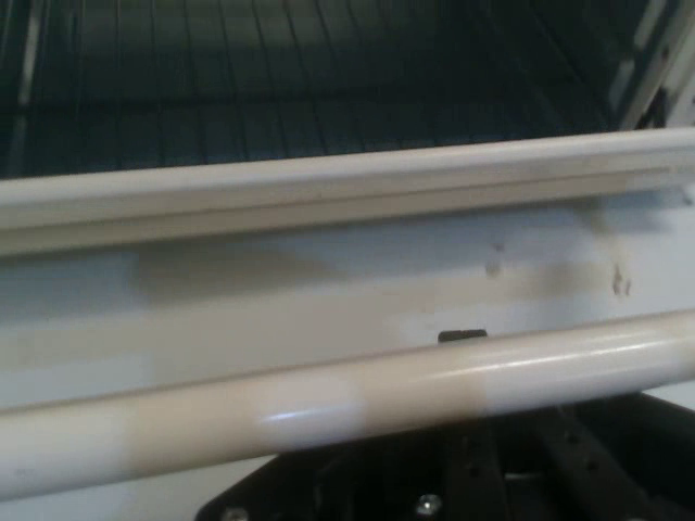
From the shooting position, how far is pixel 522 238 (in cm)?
42.3

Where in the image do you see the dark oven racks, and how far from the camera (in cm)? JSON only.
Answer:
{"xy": [326, 77], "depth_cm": 51.2}

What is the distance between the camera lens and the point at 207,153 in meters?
0.447

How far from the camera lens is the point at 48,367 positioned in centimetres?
33.9

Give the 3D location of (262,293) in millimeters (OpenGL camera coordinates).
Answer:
(-50, -20, -379)

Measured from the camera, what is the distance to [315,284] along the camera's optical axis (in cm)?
38.7

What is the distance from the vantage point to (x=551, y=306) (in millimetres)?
392

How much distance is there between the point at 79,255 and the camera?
382 mm

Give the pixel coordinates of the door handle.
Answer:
(359, 396)

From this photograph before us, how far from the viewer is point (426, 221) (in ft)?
1.390

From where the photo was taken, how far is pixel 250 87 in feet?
1.626

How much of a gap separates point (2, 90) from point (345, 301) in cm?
28.9

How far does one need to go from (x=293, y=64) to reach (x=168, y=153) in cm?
13.5

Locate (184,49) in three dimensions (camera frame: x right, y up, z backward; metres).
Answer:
(-0.128, 0.165, -0.517)

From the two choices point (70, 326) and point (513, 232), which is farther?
point (513, 232)

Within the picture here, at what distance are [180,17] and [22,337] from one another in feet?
1.016

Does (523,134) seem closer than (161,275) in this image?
No

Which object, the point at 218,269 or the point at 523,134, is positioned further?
the point at 523,134

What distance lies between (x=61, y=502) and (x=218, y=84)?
31.2 centimetres
